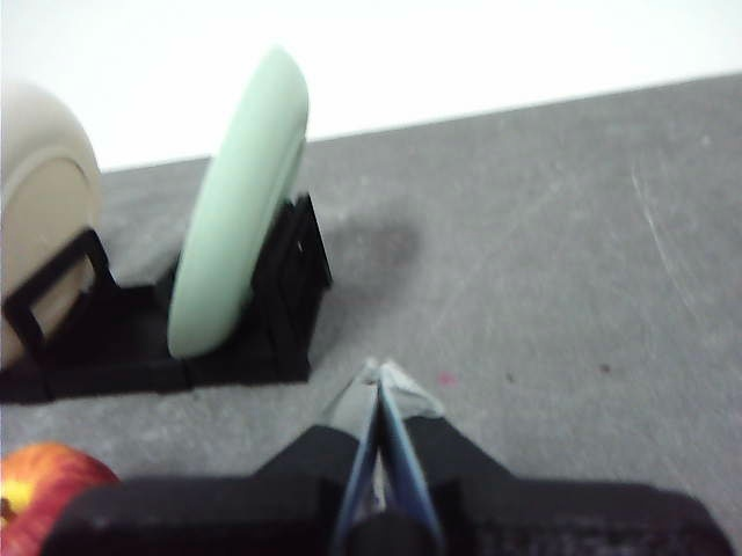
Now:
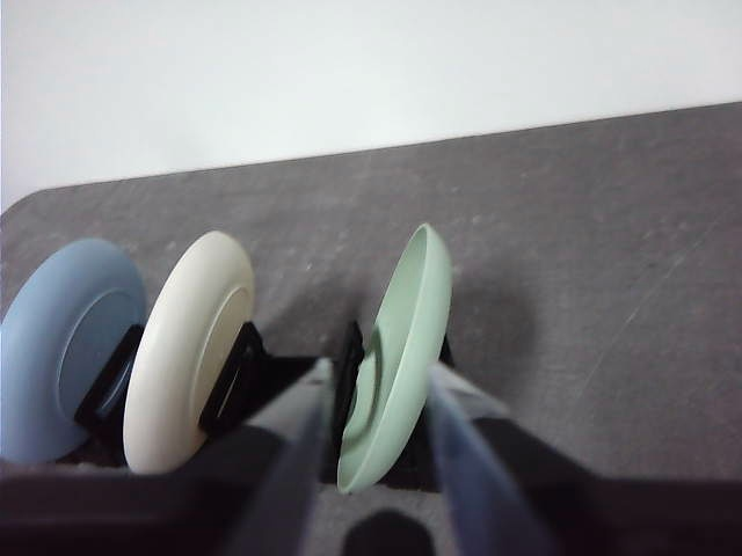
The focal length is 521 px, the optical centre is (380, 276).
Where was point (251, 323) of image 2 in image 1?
[95, 234]
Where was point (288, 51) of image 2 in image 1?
[177, 39]
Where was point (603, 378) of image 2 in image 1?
[487, 271]
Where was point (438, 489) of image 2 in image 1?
[303, 378]
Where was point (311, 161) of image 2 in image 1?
[201, 158]
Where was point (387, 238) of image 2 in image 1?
hidden
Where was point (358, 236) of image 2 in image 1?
hidden
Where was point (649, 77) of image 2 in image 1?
[522, 71]
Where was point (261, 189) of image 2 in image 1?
[143, 180]
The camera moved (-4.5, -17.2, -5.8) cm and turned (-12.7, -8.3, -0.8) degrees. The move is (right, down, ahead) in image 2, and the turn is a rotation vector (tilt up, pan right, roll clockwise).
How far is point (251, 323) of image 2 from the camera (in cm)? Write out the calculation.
Match in image 1: (95, 234)
Lens distortion: small
With the camera's turn undone = (95, 234) rotated by (12.7, 8.3, 0.8) degrees = (178, 117)
Parallax in y = 117 - 323 = -206 px
Pixels from centre = 117 - 276 = -159 px
Depth = (focal length * move down - pixels from centre * move ahead) / parallax = (521 * (-17.2) - (-159) * (-5.8)) / (-206) = (-8961.2 - 922.2) / (-206) = -9883.4 / (-206) = 48.0 cm
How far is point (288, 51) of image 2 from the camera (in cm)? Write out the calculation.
Match in image 1: (177, 39)
Lens distortion: small
With the camera's turn undone = (177, 39) rotated by (12.7, 8.3, 0.8) degrees = (243, -105)
Parallax in y = -105 - 51 = -156 px
Pixels from centre = -105 - 276 = -381 px
Depth = (focal length * move down - pixels from centre * move ahead) / parallax = (521 * (-17.2) - (-381) * (-5.8)) / (-156) = (-8961.2 - 2209.8) / (-156) = -11171 / (-156) = 71.6 cm
